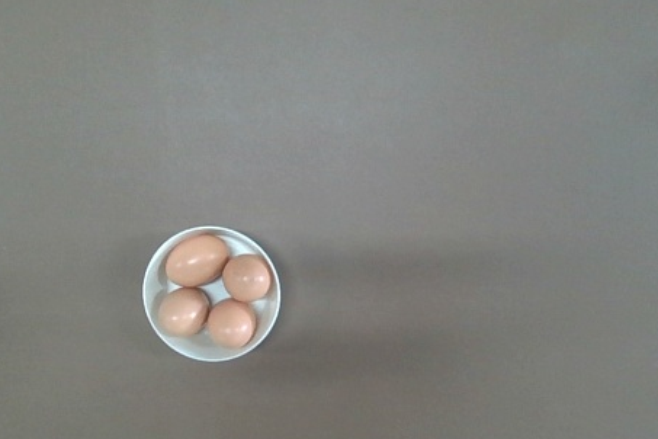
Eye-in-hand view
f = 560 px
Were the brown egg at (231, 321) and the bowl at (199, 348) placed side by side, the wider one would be the bowl.
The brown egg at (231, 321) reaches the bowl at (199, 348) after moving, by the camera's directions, 3.0 centimetres left, 2.5 centimetres down and 1.3 centimetres forward.
